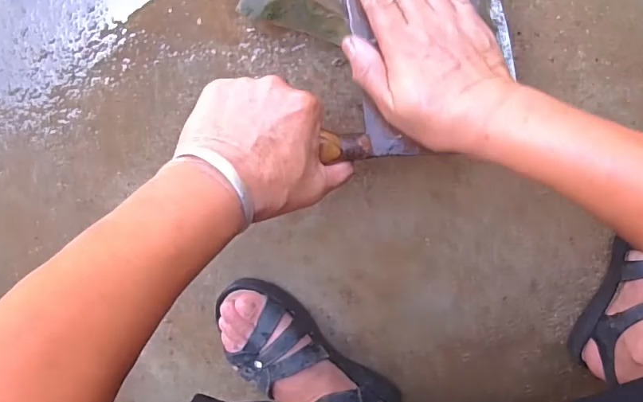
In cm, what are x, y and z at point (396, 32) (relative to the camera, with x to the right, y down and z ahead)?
(4.5, -11.3, 31.0)

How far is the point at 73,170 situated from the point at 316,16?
10.31 inches

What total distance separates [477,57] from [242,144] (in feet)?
0.519

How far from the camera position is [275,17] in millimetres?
327

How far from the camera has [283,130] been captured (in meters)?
0.292

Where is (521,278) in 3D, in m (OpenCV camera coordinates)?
(0.204, 0.078, 0.467)

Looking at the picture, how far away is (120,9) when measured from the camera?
1.226ft

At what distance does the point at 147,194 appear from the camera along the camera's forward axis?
0.819 feet

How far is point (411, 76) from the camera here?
11.88 inches

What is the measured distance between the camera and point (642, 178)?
222mm

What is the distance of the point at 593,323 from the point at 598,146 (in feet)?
1.015

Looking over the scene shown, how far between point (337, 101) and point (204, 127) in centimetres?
15.2

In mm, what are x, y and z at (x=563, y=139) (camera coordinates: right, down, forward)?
(134, -38, 251)

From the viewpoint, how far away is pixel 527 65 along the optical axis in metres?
0.394

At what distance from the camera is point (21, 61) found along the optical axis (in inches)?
14.95

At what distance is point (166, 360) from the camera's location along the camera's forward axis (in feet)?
1.625
